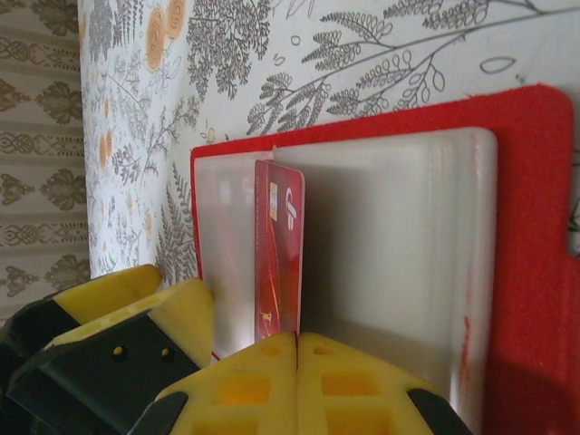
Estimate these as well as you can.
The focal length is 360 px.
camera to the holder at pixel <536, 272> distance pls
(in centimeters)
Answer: 6.4 cm
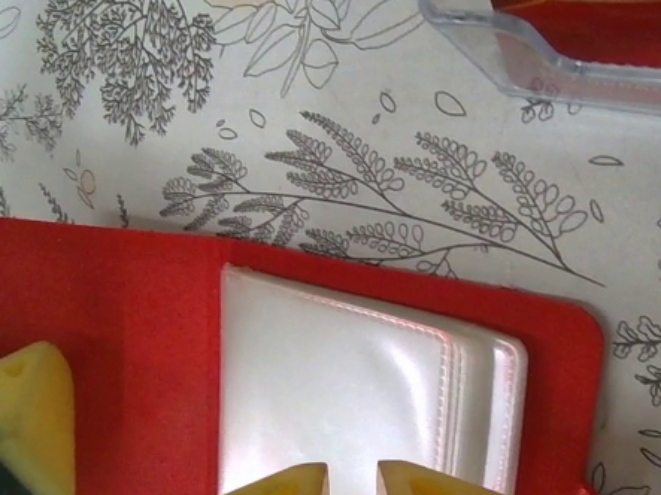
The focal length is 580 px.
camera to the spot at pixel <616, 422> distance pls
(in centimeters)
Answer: 9.4 cm
